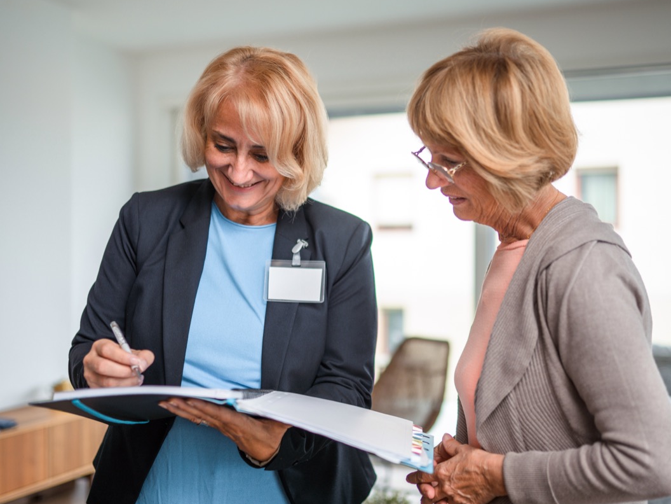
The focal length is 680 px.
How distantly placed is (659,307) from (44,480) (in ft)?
13.2

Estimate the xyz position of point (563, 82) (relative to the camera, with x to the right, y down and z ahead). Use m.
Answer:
(0.36, -0.26, 1.06)

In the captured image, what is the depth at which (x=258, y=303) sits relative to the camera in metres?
1.40

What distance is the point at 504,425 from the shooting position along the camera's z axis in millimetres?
1034

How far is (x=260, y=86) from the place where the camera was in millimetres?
1378

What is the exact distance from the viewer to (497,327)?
1054mm

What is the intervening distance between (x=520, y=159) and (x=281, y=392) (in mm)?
570

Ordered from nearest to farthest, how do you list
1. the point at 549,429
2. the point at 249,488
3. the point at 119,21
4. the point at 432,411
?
1. the point at 549,429
2. the point at 249,488
3. the point at 432,411
4. the point at 119,21

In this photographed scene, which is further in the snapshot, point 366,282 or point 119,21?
point 119,21

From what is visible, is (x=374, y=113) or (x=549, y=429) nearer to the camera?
(x=549, y=429)

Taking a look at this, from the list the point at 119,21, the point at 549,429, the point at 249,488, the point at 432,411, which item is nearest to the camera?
the point at 549,429

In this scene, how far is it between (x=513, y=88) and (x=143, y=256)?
0.83m

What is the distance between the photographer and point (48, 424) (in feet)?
13.0

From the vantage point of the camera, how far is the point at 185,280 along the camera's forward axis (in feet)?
4.58

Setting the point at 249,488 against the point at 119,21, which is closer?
the point at 249,488

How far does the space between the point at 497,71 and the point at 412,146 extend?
4.27m

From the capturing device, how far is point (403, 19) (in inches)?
187

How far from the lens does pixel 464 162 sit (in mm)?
1108

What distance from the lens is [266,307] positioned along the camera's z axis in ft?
4.54

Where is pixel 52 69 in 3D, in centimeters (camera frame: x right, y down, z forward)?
(-186, -120, 456)

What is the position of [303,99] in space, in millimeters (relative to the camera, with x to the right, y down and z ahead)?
(-66, -313, 1412)

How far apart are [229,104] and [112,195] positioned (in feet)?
14.0

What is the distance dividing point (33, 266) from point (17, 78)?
3.85 ft
